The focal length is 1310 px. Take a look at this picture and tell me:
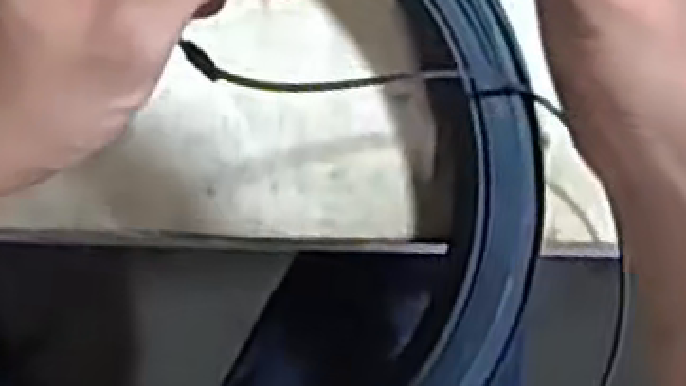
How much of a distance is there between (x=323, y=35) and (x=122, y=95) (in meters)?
0.278

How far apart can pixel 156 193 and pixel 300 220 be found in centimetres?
6.3

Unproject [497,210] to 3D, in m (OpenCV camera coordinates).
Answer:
(0.062, 0.007, 0.532)

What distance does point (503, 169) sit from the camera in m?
0.529

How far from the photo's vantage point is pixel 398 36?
0.575m

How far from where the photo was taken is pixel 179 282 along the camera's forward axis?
4.273 feet

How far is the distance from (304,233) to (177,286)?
0.753 meters

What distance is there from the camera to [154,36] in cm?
30.2

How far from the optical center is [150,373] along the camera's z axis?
4.272 ft

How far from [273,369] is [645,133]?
388 millimetres

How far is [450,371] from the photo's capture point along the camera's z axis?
0.537 meters

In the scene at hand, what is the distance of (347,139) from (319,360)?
0.445 ft

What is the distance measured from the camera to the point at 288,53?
58.0 cm

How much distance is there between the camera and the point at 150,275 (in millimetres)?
1289

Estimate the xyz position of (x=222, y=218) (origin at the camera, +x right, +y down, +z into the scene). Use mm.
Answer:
(-52, 11, 562)

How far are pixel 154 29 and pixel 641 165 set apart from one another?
0.122 meters

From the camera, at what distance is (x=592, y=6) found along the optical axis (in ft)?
0.980

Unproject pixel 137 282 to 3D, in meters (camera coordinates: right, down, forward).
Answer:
(-0.203, 0.089, 1.289)
